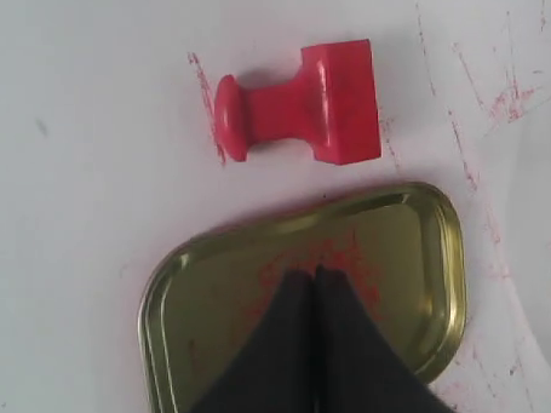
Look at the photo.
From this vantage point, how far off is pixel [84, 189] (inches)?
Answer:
7.3 in
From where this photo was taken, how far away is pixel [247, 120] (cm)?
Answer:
19.4 cm
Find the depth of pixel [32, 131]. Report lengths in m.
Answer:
0.176 m
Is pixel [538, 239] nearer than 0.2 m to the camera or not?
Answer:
nope
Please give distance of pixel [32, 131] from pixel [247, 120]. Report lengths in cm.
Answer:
6.4 cm
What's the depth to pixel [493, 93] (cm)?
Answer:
26.0 cm
